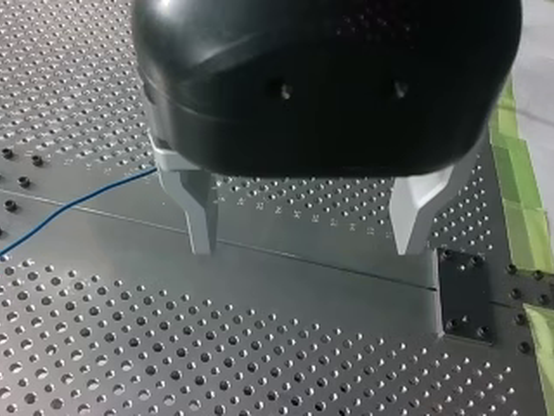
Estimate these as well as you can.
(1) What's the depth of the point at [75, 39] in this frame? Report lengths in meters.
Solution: 0.657 m.
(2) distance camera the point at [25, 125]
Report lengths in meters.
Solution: 0.553 m.
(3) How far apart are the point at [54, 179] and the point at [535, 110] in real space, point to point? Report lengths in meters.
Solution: 0.639 m.
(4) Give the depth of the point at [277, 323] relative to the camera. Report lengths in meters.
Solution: 0.465 m.
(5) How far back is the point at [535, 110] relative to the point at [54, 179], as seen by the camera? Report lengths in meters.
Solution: 0.240 m.
